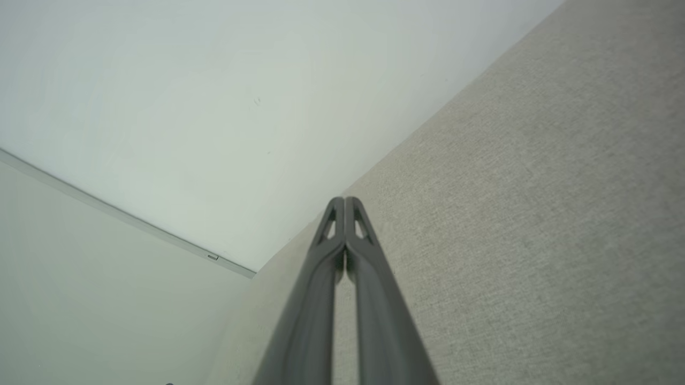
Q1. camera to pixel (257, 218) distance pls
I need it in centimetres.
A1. 84.4 centimeters from the camera.

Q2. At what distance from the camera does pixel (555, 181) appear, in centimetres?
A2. Approximately 18.9 centimeters.

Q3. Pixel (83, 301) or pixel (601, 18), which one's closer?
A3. pixel (601, 18)

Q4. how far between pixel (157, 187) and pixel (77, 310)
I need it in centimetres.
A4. Best guess: 40.8 centimeters.

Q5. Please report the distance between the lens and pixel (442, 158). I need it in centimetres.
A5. I'd estimate 31.4 centimeters.

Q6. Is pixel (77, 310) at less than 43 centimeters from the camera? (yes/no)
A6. No.

